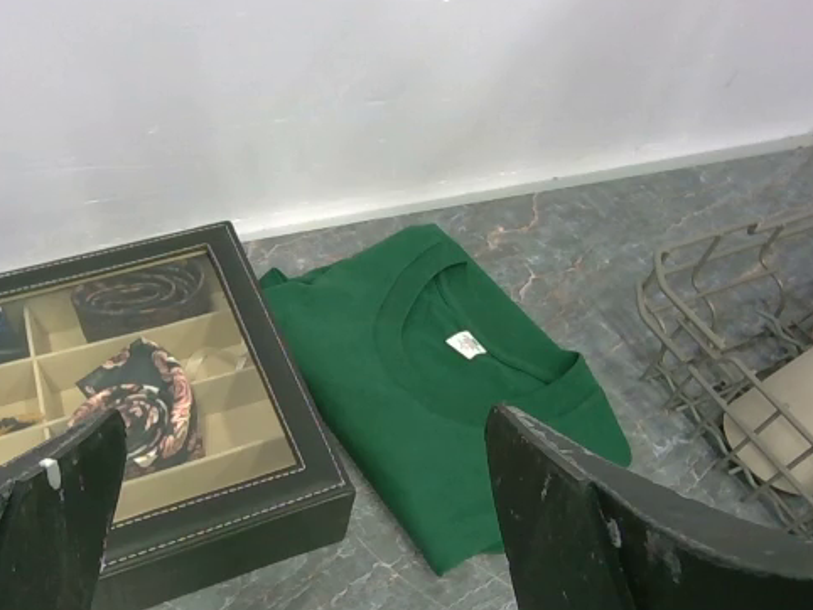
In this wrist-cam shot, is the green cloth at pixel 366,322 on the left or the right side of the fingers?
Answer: Hmm, right.
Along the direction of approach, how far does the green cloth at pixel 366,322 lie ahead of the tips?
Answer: Approximately 27.4 centimeters.
